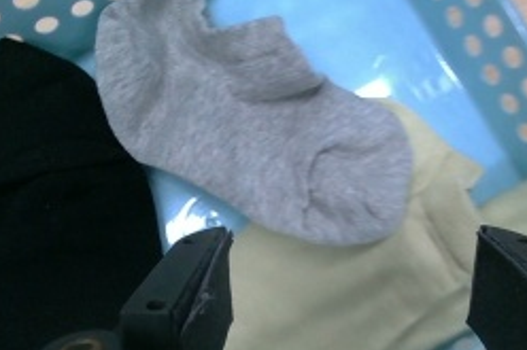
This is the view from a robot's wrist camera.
Q: How wide must the gripper open to fit around the grey sock seen at column 224, row 111? [inches] Roughly is fine. Write numbers in words.
A: three inches
Q: How long is the grey sock seen at column 224, row 111 at its longest point? [inches] Roughly is fine. Write numbers in words.
A: five inches
Q: Let me know the depth of the pale yellow cloth seen at column 343, row 310. [inches] Roughly is fine. Write numbers in words.
A: seven inches
